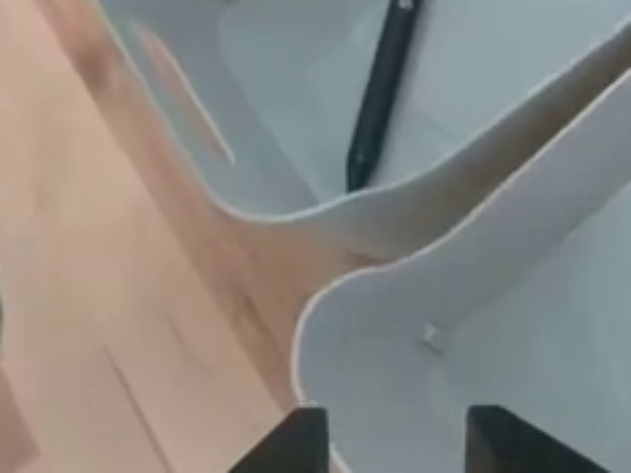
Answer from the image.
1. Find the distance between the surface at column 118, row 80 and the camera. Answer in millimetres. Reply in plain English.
Looking through the camera, the surface at column 118, row 80 is about 345 mm away.
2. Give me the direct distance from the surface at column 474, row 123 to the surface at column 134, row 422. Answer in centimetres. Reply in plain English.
The real-world distance between the surface at column 474, row 123 and the surface at column 134, row 422 is approximately 15.3 cm.
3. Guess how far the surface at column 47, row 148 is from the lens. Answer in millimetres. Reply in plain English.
The range from the camera to the surface at column 47, row 148 is 351 mm.
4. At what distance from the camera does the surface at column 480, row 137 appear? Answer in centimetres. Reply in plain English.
From where the picture was taken, the surface at column 480, row 137 is about 21.9 cm away.
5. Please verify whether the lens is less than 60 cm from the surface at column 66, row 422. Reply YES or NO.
YES
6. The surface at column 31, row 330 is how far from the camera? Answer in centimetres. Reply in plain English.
The camera sees the surface at column 31, row 330 at a depth of 33.2 cm.
